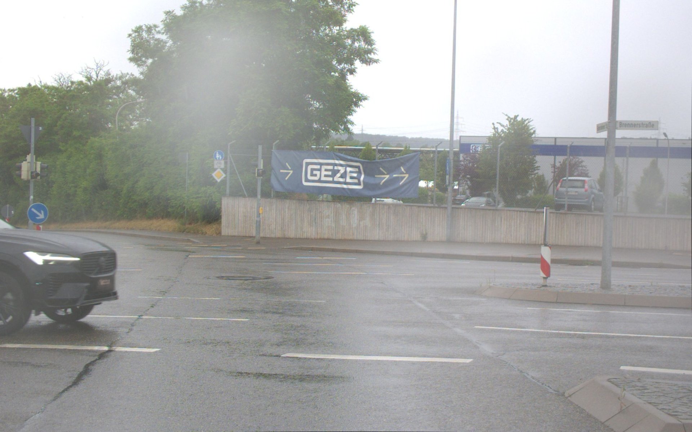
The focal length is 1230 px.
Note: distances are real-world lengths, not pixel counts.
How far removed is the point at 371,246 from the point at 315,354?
959 inches

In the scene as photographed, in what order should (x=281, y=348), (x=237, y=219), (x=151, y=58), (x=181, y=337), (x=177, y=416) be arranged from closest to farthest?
(x=177, y=416) → (x=281, y=348) → (x=181, y=337) → (x=237, y=219) → (x=151, y=58)

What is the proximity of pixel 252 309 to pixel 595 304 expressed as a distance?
5.28 meters

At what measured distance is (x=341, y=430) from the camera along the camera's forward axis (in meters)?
8.16

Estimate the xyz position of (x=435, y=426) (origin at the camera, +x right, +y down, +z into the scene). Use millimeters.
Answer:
(609, 1416, 8202)

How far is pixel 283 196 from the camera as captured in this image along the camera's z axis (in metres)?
45.3

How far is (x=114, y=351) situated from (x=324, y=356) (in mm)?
2094

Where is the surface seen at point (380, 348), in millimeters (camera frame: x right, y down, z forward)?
(365, 1365, 12416)

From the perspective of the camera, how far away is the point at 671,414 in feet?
26.4

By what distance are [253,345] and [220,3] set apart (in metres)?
47.2

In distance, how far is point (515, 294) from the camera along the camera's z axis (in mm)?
19306

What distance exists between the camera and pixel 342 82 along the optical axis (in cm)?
4759

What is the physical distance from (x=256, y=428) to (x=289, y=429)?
10.1 inches

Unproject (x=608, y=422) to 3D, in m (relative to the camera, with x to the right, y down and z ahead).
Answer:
(1.77, 1.40, 8.26)

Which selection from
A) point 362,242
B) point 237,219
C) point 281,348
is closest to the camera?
point 281,348

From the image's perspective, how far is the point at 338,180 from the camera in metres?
43.5

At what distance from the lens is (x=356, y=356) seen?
11938 mm

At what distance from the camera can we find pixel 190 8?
5707 cm

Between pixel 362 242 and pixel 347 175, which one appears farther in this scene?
pixel 347 175

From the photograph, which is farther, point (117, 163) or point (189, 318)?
point (117, 163)

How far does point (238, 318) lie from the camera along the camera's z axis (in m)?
15.6

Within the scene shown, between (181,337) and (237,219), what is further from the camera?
(237,219)

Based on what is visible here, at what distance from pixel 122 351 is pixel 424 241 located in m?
28.3
